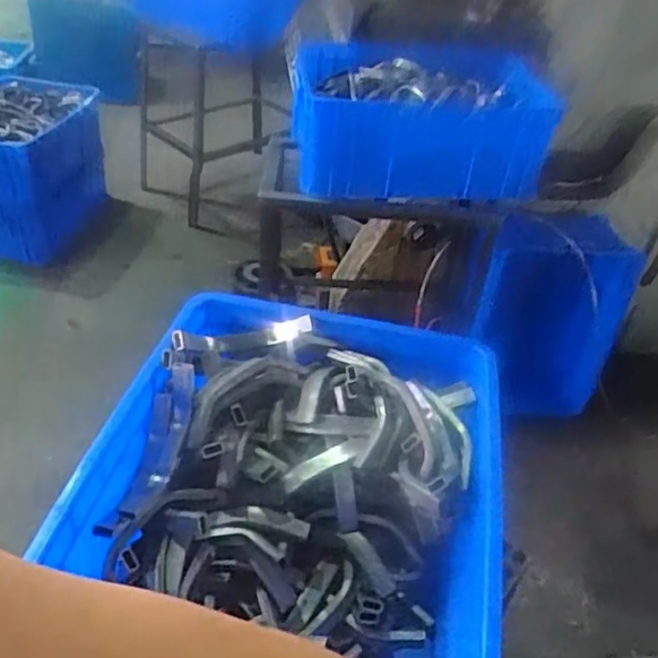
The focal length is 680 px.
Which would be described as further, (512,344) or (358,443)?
(512,344)

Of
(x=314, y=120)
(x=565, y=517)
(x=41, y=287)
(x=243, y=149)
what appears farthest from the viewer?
(x=243, y=149)

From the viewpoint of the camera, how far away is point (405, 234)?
5.588ft

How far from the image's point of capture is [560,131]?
166.1 centimetres

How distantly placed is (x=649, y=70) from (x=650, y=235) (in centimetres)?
43.5

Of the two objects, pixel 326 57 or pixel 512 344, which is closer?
pixel 326 57

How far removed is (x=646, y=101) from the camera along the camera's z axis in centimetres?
158.3

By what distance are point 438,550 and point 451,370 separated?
0.634ft

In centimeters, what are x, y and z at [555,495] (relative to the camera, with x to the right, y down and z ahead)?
(54.9, 40.4, 165.1)

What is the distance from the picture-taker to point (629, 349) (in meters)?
2.029

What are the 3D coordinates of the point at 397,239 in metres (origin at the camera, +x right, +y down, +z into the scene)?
(0.173, -0.227, 1.724)

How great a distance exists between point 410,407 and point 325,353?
0.131 m

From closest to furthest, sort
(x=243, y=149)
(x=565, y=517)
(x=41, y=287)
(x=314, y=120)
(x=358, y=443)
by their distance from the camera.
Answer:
(x=358, y=443) → (x=314, y=120) → (x=565, y=517) → (x=41, y=287) → (x=243, y=149)

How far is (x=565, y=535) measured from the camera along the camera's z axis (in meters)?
1.562

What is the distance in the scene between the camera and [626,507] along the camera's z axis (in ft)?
5.201

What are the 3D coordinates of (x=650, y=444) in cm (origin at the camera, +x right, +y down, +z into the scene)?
(84.2, 30.3, 178.4)

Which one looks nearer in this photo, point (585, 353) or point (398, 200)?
point (398, 200)

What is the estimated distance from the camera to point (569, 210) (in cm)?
175.2

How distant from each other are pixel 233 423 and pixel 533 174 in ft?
3.181

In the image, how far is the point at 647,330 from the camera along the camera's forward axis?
6.509 feet

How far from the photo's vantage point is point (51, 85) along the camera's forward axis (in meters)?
2.326

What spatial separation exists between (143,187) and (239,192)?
0.384 metres

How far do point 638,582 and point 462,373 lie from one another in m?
0.993
